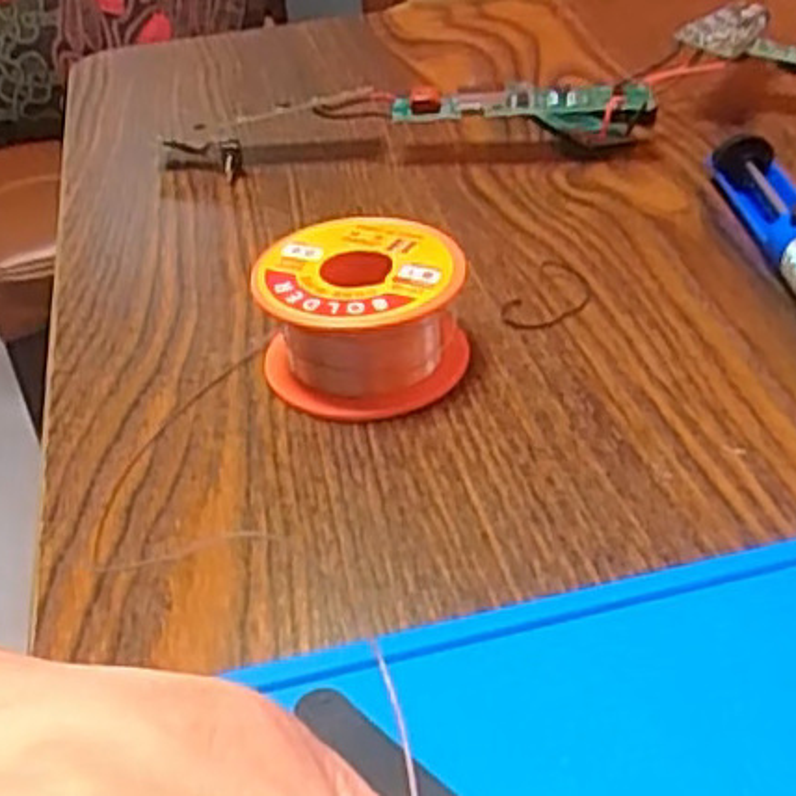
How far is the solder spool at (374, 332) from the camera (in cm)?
29.1
